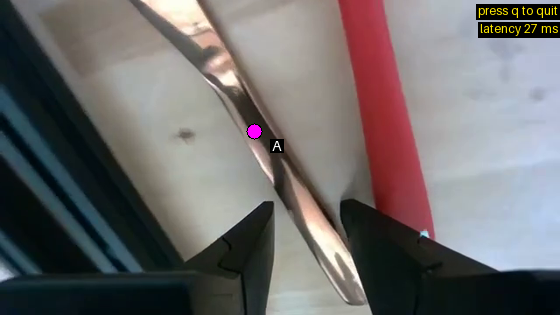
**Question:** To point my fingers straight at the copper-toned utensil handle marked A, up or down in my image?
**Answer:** Up.

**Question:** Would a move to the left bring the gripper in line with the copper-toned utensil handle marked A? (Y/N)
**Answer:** Y.

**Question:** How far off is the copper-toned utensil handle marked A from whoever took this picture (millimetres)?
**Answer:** 93mm.

